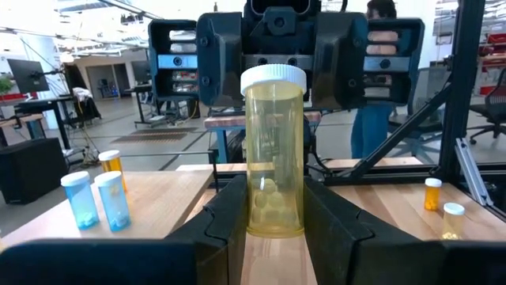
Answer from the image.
- Is the width of the pale yellow medicine bottle above 1 centimeter? Yes or no?
- yes
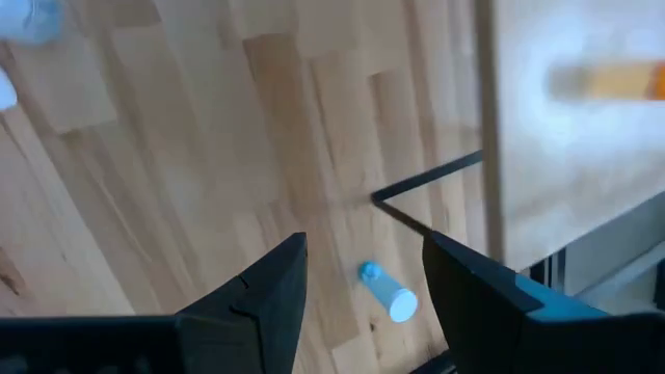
- Is the width of the blue bottle above 5 centimeters? Yes or no?
- no
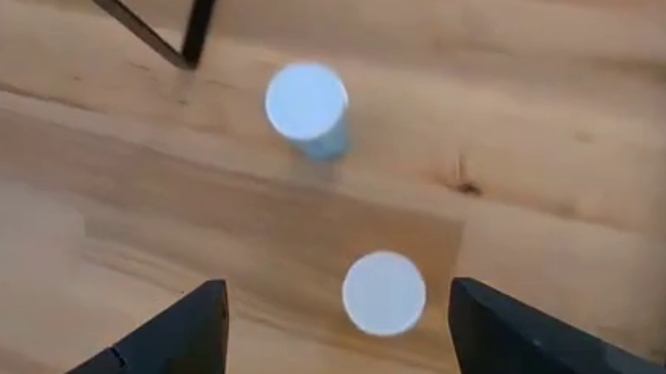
- Is the width of the amber bottle @ column 386, row 290 above 1 centimeter? Yes or no?
- yes
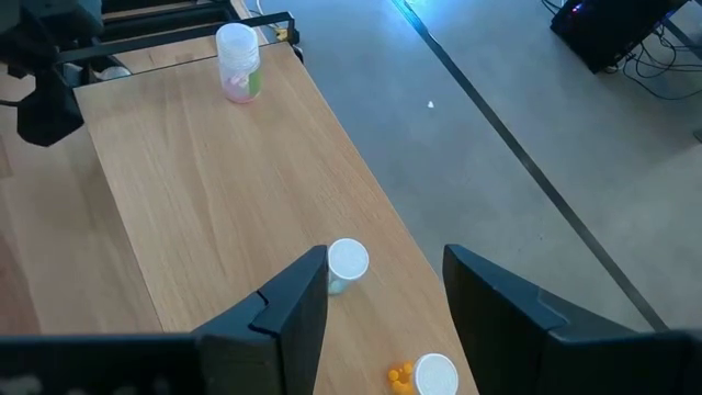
- Is the width of the pinkish bottle @ column 237, row 61 above 5 centimeters? Yes or no?
- no
